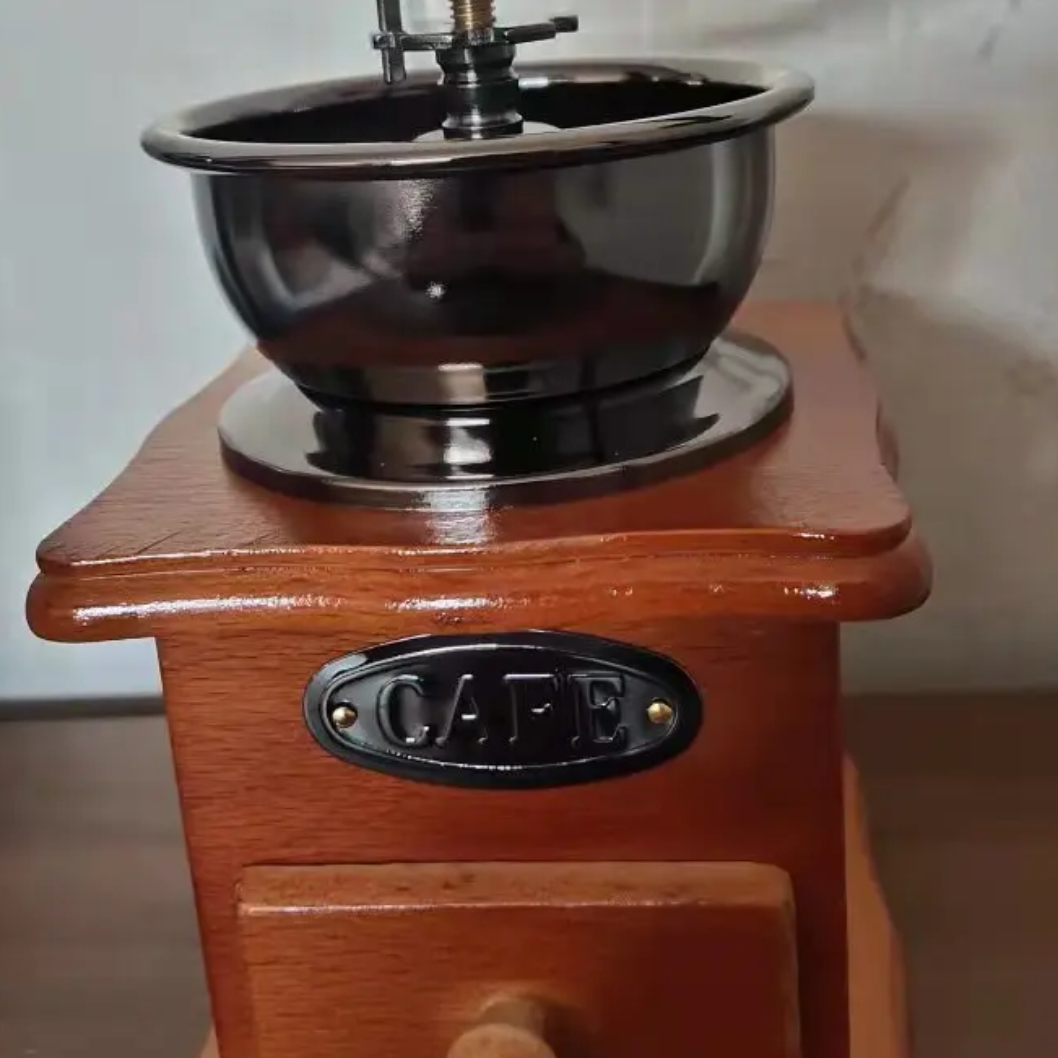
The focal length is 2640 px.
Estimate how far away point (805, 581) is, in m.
0.327
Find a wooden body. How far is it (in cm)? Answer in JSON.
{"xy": [546, 906], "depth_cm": 33.7}
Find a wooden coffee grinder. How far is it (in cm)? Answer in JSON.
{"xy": [555, 576], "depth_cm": 33.1}
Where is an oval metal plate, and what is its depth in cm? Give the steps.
Pixel: (501, 707)
Opposite edges: (306, 707), (696, 711)
Size in pixels = sqrt((696 - 306)**2 + (711 - 707)**2) = 390 px
Real size ~ 5.0 cm
Depth = focal length * real size / size in pixels = 2640 * 5.0 / 390 = 33.8 cm
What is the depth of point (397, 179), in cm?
32.8
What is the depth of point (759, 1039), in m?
0.341
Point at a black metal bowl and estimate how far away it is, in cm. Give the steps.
Pixel: (486, 225)
Opposite edges: (205, 242), (767, 205)
Size in pixels = sqrt((767 - 205)**2 + (242 - 205)**2) = 563 px
Real size ~ 7.3 cm
Depth = focal length * real size / size in pixels = 2640 * 7.3 / 563 = 34.2 cm
